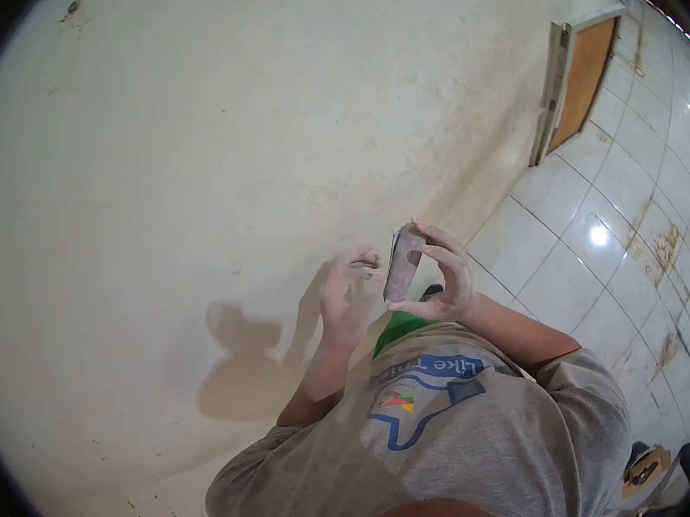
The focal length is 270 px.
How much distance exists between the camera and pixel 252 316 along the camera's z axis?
381 millimetres

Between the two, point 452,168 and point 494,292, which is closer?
point 452,168

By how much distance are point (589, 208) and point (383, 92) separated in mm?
1318

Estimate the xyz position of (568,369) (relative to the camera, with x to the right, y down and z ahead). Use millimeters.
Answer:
(279, 143, 222)

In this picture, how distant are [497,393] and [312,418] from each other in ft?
0.883

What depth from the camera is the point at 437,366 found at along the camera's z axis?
35.4cm

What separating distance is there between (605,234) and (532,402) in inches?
51.64

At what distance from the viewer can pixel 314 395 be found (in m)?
0.360

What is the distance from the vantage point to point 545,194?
3.274 feet

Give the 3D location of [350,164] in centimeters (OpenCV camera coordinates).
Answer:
(0.6, -11.0, 29.8)

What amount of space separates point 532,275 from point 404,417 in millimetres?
1156

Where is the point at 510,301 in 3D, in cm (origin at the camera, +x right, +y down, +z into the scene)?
(79.3, 21.2, 108.7)

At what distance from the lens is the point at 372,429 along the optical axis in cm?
23.9

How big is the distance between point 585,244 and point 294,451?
4.607ft

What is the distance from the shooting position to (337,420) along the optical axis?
0.279 metres

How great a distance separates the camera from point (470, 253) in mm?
1212

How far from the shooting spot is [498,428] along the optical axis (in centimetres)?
18.2

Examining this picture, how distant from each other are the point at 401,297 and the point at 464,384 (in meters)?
0.154

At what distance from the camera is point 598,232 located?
2.794 feet

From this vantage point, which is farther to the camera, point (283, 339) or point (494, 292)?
point (494, 292)
